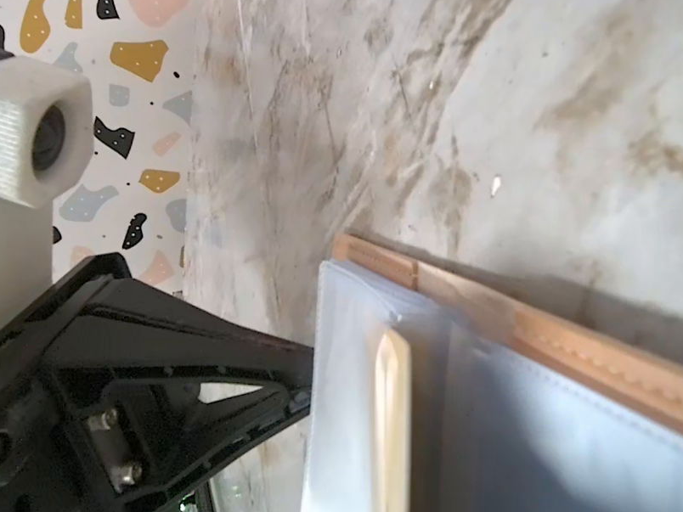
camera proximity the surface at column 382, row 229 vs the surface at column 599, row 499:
the surface at column 599, row 499
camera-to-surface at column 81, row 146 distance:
17.3 cm
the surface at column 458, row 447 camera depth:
11.5 cm
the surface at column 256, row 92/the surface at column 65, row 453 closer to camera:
the surface at column 65, row 453
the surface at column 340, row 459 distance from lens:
16.4 cm
